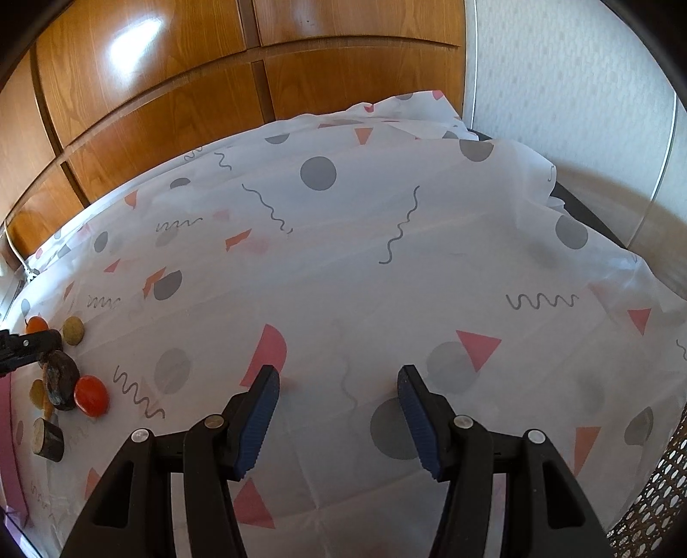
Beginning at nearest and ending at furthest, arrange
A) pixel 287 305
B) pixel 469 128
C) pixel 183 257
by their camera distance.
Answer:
pixel 287 305
pixel 183 257
pixel 469 128

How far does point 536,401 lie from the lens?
103mm

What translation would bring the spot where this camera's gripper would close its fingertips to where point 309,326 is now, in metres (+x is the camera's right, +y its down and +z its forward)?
(-0.017, -0.021, 0.019)

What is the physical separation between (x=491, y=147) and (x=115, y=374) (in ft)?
1.114

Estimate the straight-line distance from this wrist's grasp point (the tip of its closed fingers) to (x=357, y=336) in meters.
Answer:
0.023

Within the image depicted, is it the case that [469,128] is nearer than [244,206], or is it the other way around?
[244,206]

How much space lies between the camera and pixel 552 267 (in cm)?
15.4

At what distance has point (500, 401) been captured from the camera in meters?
0.108

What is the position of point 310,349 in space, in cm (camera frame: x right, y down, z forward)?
(-1.4, 2.7, 13.9)

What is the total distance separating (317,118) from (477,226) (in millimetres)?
306

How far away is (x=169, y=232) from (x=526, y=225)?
1.120 feet

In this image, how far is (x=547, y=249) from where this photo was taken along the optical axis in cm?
16.2

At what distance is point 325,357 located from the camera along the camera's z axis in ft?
0.446

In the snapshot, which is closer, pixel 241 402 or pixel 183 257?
pixel 241 402

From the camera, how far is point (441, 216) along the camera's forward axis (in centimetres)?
19.1

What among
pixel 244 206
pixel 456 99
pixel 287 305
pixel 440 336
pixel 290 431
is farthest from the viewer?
pixel 456 99

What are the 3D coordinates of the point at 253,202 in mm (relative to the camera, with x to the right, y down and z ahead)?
(-79, -91, 228)

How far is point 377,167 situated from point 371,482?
0.211 m

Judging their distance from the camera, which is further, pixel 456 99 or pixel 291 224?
pixel 456 99

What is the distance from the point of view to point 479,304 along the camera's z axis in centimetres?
14.6

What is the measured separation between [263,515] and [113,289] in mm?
243

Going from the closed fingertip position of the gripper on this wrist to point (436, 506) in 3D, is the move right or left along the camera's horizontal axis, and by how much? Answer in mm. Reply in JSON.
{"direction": "right", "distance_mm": 42}

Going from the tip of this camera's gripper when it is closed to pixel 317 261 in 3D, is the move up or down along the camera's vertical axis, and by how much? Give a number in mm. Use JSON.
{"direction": "up", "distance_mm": 62}

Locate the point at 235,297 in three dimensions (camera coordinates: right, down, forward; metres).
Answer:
(-0.067, -0.001, 0.167)

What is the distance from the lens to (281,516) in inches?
3.38

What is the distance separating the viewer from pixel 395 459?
0.100 m

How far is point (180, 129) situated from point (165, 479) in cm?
45.3
